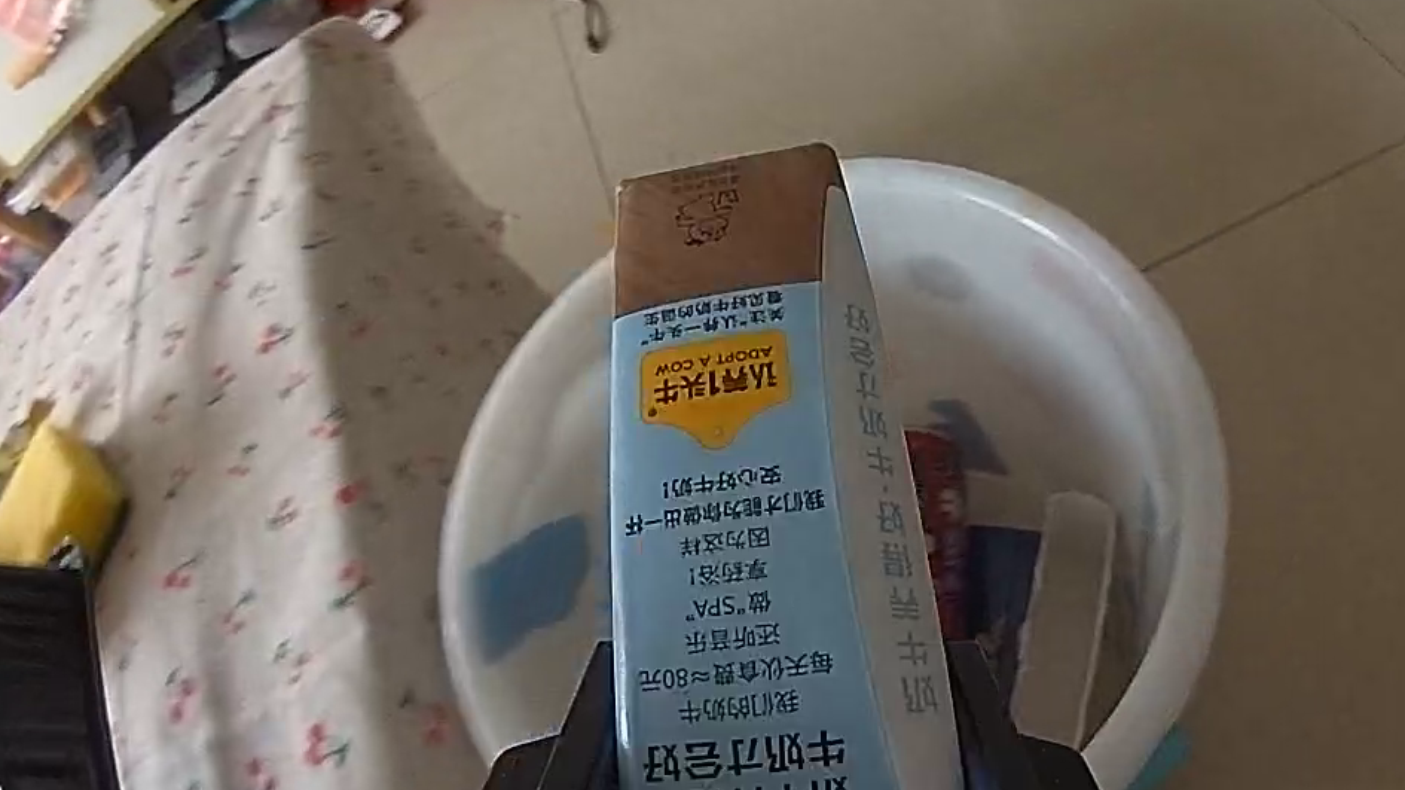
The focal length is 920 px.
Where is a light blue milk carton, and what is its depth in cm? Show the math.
Location: (757, 579)
Opposite edges: (613, 605), (929, 574)
Span in the image = √((929 - 613)² + (605 - 574)²) = 318 px
Physical span ≈ 3.8 cm
Distance from the camera = focal length · physical span / span in the image = 920 · 3.8 / 318 = 11.0 cm
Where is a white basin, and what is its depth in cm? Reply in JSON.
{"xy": [1142, 341], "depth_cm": 19.3}
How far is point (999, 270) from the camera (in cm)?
24.0
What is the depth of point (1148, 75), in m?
0.611
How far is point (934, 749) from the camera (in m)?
0.096
